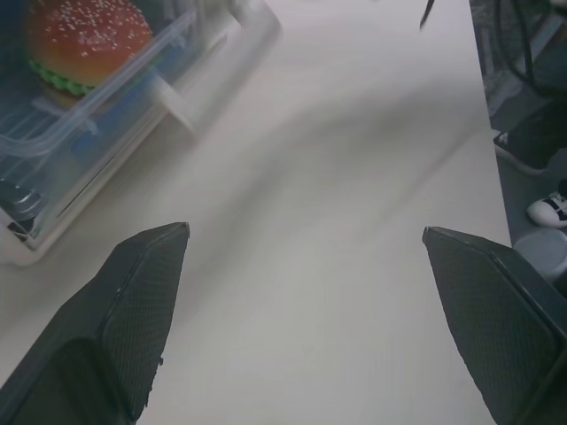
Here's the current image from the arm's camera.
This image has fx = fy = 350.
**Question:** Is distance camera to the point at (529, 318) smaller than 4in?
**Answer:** yes

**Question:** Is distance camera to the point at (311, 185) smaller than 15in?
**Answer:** yes

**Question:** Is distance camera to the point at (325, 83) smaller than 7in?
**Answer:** no

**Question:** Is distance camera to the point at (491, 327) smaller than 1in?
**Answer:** no

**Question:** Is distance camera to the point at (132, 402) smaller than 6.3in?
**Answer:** yes

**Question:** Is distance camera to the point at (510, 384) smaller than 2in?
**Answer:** no

